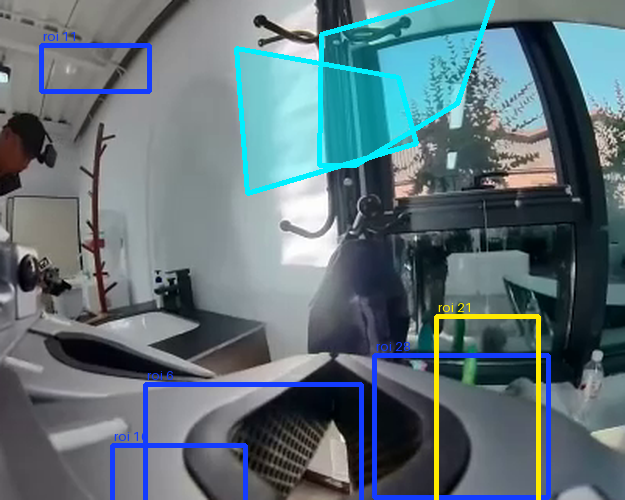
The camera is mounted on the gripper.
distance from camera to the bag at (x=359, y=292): 21.3 centimeters.
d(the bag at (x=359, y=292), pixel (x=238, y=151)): 75.1 centimeters.
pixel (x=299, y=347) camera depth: 70.6 centimeters.
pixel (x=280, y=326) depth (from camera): 73.5 centimeters.
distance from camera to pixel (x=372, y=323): 20.6 centimeters.
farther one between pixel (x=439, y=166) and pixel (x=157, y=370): Pixel (x=439, y=166).
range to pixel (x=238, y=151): 77.9 centimeters.
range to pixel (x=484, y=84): 61.9 centimeters.
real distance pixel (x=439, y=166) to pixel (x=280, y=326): 77.9 centimeters.
